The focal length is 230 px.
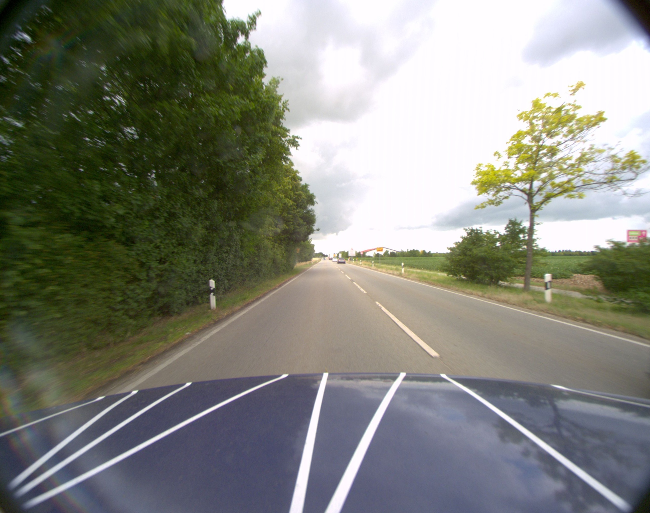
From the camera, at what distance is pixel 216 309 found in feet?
24.9

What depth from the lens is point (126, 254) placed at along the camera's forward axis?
475 centimetres

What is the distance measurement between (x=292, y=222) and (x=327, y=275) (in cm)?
559

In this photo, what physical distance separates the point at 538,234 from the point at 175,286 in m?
11.9

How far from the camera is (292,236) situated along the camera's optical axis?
63.3ft

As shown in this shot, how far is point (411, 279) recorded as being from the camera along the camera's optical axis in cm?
1580

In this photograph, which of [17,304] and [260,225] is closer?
[17,304]

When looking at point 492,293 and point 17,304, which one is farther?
point 492,293

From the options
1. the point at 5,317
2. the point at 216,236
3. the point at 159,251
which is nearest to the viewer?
the point at 5,317

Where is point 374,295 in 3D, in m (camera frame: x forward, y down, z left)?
(9.63, 1.55, -2.02)

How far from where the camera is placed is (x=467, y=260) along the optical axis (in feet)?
40.2

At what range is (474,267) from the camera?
11.8 meters

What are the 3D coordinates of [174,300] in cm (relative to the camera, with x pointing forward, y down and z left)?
(601, 108, 398)

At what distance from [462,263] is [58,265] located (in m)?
14.9

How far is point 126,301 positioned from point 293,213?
1448cm

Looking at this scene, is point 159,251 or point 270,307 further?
point 270,307

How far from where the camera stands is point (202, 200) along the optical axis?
660cm

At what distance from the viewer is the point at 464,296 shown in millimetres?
9438

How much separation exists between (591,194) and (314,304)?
388 inches

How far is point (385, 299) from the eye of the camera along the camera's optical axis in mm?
8703

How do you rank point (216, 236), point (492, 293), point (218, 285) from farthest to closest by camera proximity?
point (492, 293)
point (218, 285)
point (216, 236)

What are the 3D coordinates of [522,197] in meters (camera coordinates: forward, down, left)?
(8.44, -2.28, -7.28)

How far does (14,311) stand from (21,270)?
1.93ft
